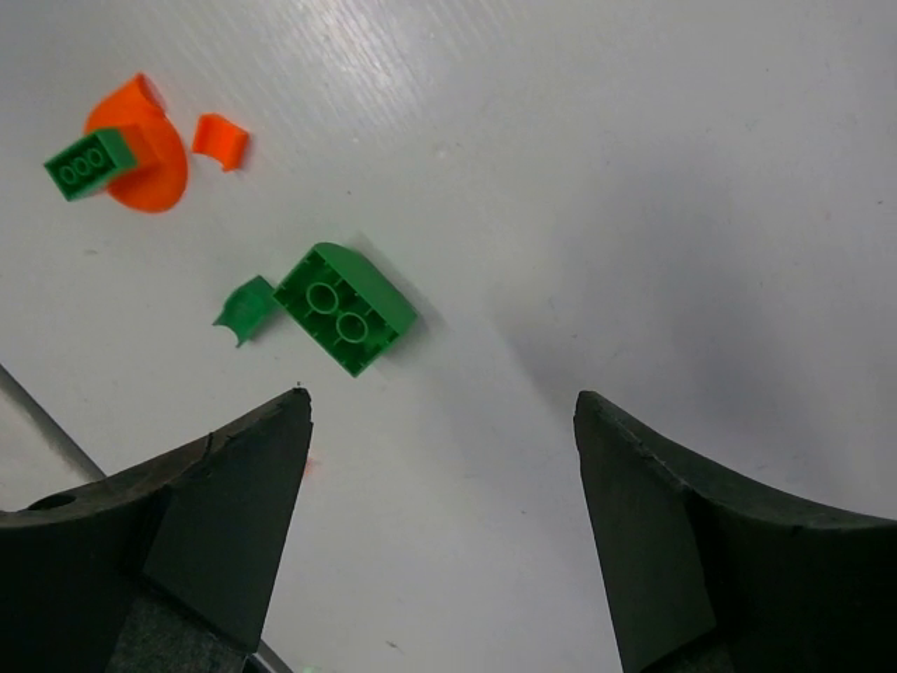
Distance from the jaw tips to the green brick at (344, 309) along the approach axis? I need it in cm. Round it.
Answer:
Around 6 centimeters
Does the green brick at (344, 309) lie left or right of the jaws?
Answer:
Left
